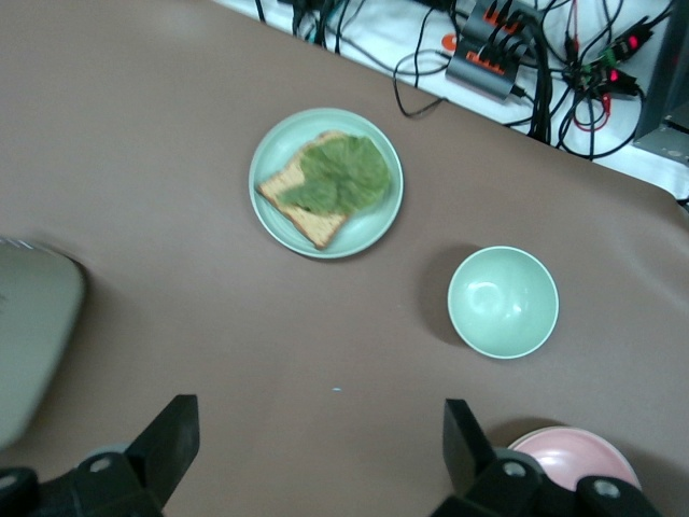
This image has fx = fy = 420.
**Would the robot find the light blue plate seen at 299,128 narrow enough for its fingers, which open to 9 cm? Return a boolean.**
False

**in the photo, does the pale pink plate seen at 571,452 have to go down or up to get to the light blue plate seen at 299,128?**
Up

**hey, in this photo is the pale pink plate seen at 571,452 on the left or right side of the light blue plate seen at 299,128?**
Right

